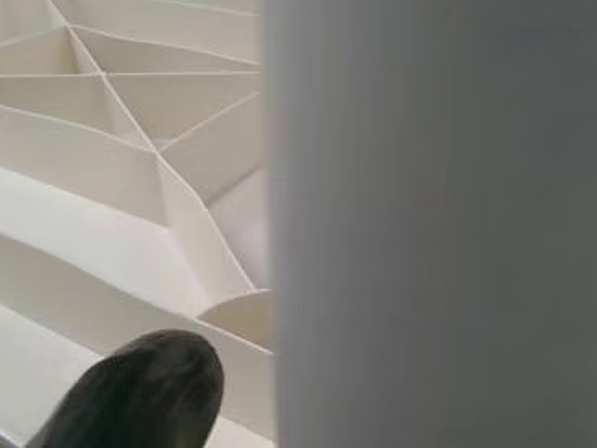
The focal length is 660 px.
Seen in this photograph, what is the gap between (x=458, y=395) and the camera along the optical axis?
0.173 ft

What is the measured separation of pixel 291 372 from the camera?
6.0 cm

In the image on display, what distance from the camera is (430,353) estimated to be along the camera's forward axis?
5.3cm

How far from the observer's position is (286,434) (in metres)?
0.065

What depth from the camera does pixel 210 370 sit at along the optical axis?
8.6 centimetres

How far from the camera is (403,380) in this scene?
0.054 m

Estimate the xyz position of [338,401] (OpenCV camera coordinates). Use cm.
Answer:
(0.3, 1.6, 5.7)

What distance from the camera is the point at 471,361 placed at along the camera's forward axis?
52 mm

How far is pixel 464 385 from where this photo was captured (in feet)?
0.172

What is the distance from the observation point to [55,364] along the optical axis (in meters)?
0.180
